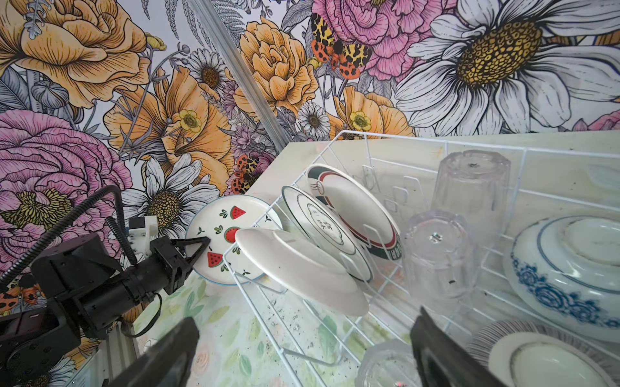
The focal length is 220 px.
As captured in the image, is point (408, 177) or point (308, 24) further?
point (308, 24)

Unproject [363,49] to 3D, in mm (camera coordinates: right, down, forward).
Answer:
(127, -311, 461)

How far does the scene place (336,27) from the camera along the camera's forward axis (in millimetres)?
463

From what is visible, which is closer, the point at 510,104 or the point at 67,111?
the point at 510,104

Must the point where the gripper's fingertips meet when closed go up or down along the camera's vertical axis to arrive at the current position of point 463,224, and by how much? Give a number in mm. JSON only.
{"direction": "up", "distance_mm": 33}

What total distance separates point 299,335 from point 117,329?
1.840 feet

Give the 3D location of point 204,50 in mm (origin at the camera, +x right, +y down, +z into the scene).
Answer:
(-291, -428, 639)

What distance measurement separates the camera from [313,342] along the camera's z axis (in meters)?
0.32

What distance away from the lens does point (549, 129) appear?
14.81 inches

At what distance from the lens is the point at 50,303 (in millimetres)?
268

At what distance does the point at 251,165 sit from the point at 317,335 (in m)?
0.62

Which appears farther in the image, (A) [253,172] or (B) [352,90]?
(A) [253,172]

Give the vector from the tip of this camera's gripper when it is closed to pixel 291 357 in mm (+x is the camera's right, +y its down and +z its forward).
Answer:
(-17, 163, 230)

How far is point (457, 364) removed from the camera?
2.57 inches

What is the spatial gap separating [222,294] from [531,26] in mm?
676

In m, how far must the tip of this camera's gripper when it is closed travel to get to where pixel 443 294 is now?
0.20

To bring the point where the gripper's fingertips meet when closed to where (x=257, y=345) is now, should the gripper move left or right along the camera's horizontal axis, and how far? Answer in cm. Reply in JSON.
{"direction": "left", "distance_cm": 7.6}

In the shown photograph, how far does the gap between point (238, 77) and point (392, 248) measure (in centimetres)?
69.9

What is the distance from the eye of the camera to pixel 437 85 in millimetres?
428

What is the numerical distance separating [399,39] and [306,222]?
374mm

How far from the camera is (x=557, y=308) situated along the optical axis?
0.20 meters

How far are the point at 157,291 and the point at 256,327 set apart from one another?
179 mm

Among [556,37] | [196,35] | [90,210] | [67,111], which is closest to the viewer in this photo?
[556,37]

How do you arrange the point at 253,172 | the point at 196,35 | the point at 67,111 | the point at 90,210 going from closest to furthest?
the point at 67,111 → the point at 90,210 → the point at 196,35 → the point at 253,172

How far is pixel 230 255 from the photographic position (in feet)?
1.46

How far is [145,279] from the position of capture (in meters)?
0.35

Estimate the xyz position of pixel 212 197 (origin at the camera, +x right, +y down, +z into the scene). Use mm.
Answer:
(-306, -23, 726)
